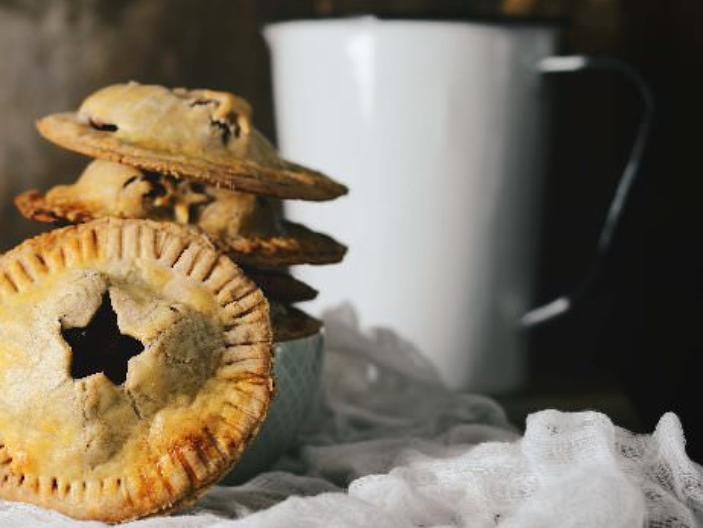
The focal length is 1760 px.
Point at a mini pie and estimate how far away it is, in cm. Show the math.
Pixel: (184, 206)
Opposite edges: (17, 197), (343, 245)
Span in the image = √((343 - 17)² + (245 - 197)²) = 330 px
Real span ≈ 11.0 cm
Distance from the camera = focal length × real span / span in the image = 1760 × 11.0 / 330 = 58.7 cm
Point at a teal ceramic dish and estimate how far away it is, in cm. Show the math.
Pixel: (285, 405)
Opposite edges: (241, 483), (320, 330)
Span in the image = √((320 - 241)² + (483 - 330)²) = 172 px
Real span ≈ 5.8 cm
Distance from the camera = focal length × real span / span in the image = 1760 × 5.8 / 172 = 59.3 cm
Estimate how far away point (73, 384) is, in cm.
53.7
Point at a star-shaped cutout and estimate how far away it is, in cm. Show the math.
Pixel: (101, 346)
Opposite edges: (105, 292), (113, 382)
Span in the image = √((113 - 105)² + (382 - 292)²) = 90 px
Real span ≈ 2.9 cm
Distance from the camera = focal length × real span / span in the image = 1760 × 2.9 / 90 = 56.7 cm
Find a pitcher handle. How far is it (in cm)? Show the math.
Pixel: (624, 180)
Opposite edges: (566, 311), (618, 61)
Span in the image = √((618 - 566)² + (311 - 61)²) = 255 px
Real span ≈ 10.8 cm
Distance from the camera = focal length × real span / span in the image = 1760 × 10.8 / 255 = 74.5 cm
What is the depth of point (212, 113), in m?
0.586
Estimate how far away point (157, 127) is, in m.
0.574
